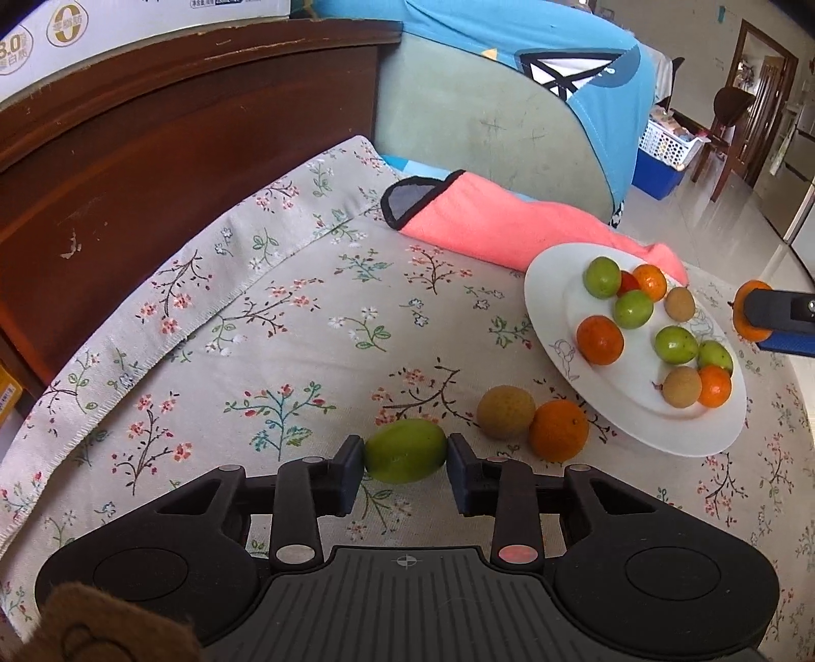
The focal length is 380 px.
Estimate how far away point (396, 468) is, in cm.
13.7
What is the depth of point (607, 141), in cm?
32.4
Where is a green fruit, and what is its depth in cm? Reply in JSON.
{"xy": [408, 449], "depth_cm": 13.6}
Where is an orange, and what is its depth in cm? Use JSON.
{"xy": [559, 431], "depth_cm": 16.8}
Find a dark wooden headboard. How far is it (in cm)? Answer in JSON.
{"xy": [123, 157], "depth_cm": 15.2}
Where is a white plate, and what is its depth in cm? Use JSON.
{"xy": [621, 389], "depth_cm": 20.9}
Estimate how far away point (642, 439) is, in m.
0.176
